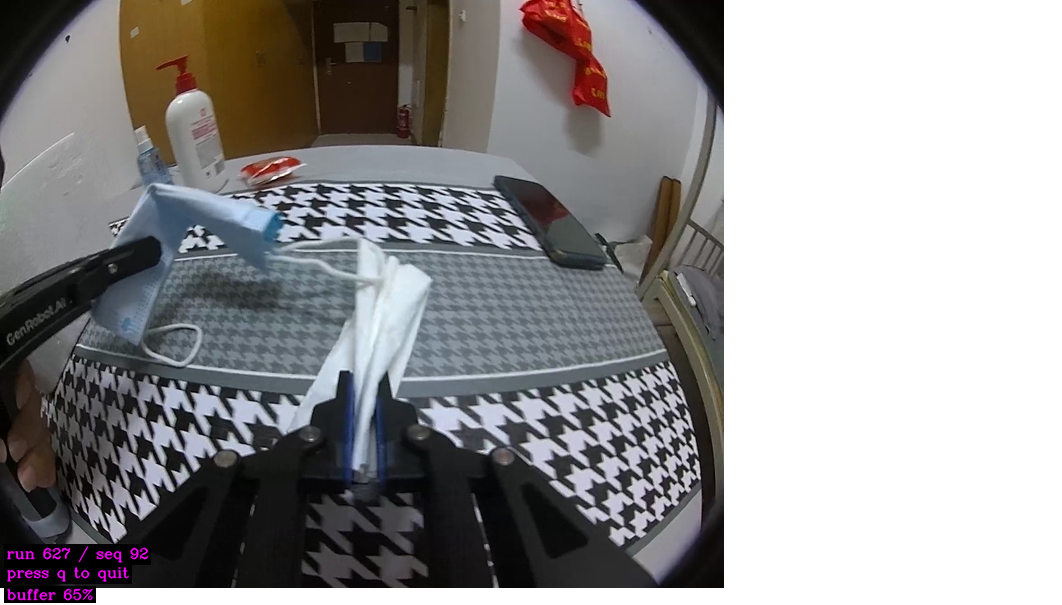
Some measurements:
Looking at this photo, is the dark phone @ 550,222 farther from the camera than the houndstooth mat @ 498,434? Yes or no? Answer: Yes.
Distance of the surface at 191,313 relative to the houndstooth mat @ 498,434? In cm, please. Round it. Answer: 20 cm.
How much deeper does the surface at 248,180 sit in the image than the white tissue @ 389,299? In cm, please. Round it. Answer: 15 cm.
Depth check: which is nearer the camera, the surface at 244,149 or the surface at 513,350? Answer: The surface at 513,350.
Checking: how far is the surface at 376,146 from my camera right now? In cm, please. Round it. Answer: 39 cm.
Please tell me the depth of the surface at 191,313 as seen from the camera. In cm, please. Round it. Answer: 17 cm.
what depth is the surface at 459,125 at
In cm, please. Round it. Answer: 130 cm.
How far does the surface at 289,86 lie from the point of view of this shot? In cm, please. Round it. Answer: 187 cm.
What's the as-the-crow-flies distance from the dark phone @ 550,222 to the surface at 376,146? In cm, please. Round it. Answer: 29 cm.
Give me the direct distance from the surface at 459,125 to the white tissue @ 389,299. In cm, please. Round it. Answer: 167 cm.
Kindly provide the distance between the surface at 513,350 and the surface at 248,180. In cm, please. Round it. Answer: 32 cm.
